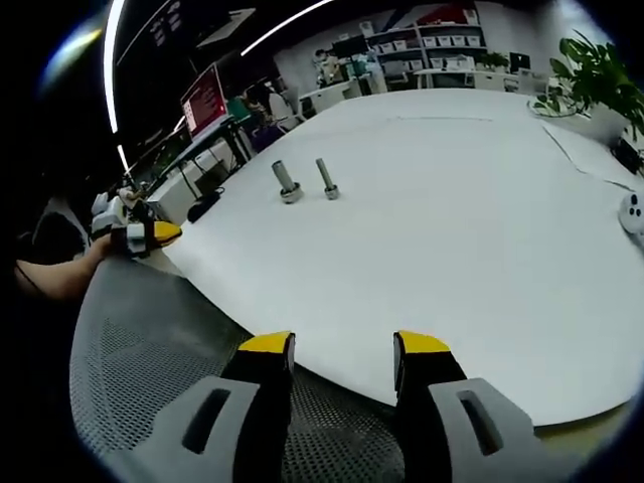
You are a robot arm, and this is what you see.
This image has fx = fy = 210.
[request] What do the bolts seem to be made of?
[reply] They look like they are made of shiny grey metal.
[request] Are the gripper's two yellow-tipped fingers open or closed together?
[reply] They are open, with a clear gap between them.
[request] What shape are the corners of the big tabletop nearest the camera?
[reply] The near corner on the right is rounded.
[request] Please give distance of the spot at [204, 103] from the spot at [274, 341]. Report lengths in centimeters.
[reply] They're about 90.3 centimetres apart.
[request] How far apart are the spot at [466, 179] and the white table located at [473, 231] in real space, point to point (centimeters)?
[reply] Roughly 9.7 centimetres in a straight line.
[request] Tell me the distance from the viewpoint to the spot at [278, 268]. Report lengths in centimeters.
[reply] Estimated at 23.3 centimetres.
